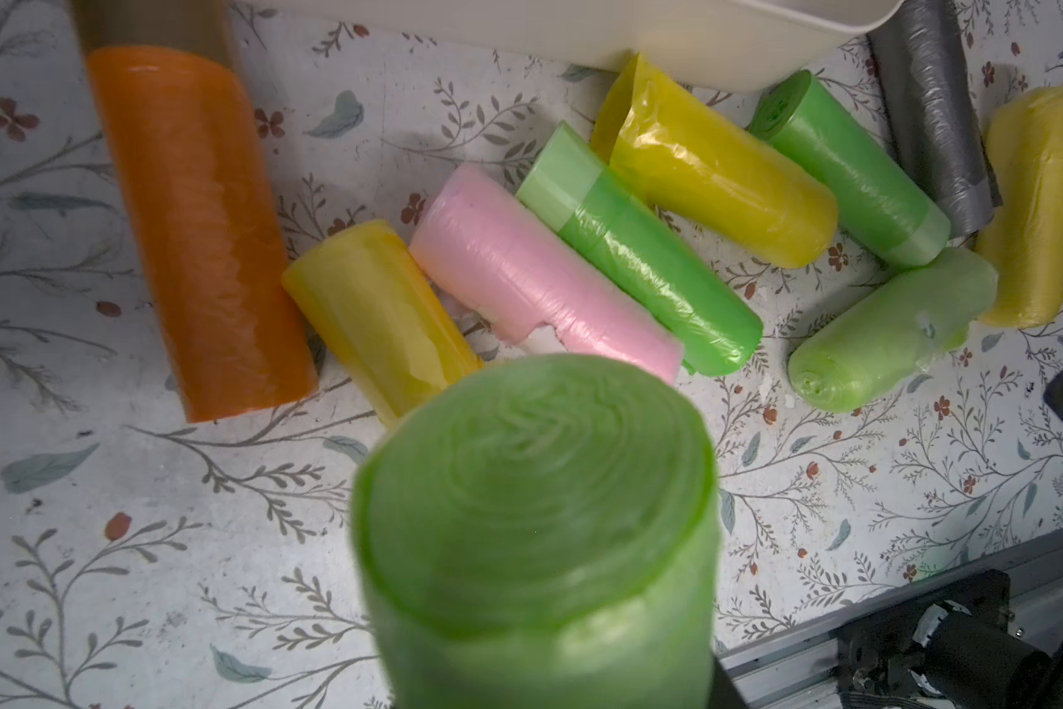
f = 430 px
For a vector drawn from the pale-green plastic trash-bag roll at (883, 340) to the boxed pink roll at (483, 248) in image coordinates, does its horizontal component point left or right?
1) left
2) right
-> 1)
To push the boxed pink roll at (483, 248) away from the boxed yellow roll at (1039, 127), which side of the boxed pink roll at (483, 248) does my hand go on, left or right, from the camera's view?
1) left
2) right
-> 2)
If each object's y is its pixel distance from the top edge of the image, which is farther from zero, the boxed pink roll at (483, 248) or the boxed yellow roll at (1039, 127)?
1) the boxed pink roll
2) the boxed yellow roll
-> 1)
